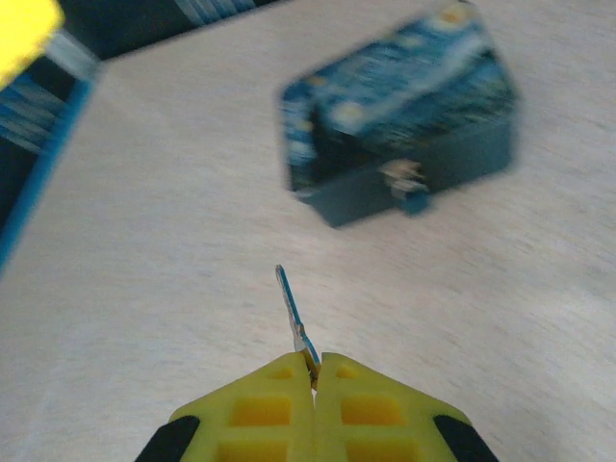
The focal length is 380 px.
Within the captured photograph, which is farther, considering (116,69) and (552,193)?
(116,69)

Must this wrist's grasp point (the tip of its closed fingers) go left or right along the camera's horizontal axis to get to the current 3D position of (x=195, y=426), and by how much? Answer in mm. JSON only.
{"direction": "left", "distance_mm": 20}

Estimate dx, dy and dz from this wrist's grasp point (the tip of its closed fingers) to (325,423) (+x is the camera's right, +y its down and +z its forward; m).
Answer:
(0.001, -0.004, -0.031)

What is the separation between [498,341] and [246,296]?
0.732 feet

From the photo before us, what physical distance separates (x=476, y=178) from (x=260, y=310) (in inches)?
8.79

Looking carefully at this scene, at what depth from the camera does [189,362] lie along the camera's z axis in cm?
37.3

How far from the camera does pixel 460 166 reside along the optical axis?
0.283m

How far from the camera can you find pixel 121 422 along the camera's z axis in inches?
15.04

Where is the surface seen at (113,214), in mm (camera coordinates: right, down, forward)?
(-282, -30, 538)

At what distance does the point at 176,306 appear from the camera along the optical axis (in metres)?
0.410

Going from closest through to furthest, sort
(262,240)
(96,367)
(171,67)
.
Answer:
(262,240)
(96,367)
(171,67)

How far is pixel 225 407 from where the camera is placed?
6.7 cm

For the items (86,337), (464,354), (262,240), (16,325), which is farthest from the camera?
(16,325)

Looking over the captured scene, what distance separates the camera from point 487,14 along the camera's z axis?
0.373 metres

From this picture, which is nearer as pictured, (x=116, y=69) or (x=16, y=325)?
(x=16, y=325)

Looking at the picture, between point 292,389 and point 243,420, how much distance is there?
11 millimetres

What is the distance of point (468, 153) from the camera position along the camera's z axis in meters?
0.271

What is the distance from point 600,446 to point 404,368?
0.118m

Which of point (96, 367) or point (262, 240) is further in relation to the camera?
point (96, 367)

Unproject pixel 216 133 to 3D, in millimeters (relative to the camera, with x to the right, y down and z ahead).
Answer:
(-124, -135, 501)

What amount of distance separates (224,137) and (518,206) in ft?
1.157

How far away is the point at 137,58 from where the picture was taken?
28.05 inches

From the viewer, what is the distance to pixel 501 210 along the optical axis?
0.293 meters

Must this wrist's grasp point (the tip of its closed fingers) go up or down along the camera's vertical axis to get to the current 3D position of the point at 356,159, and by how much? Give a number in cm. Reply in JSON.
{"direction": "up", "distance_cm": 9.1}

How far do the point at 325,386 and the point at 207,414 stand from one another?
23 mm

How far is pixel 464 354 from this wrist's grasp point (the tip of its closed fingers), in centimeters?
21.0

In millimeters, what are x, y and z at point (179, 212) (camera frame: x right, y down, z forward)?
(-163, -28, 471)
